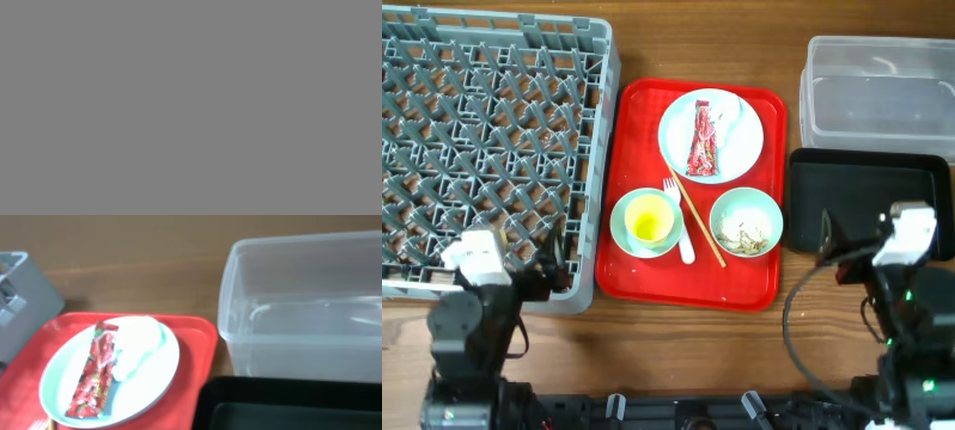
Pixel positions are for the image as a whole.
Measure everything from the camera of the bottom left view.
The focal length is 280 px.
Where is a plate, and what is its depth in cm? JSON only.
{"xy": [155, 371], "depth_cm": 36.9}
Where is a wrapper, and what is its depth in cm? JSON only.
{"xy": [92, 372], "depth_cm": 36.0}
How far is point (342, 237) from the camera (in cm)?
34.3
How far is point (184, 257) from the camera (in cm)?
57.2
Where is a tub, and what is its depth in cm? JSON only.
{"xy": [357, 306], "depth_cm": 40.3}
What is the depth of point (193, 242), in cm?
55.2
